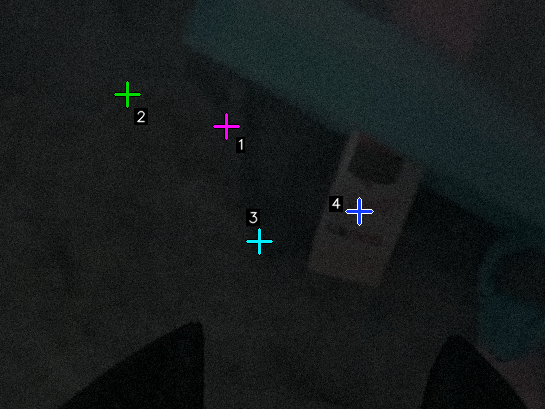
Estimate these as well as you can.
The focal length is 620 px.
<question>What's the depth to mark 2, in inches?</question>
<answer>5.5 in</answer>
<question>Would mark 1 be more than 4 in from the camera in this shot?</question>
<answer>yes</answer>
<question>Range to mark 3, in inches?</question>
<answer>5.7 in</answer>
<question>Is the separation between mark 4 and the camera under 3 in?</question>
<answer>no</answer>
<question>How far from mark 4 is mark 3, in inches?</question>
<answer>1.0 in</answer>
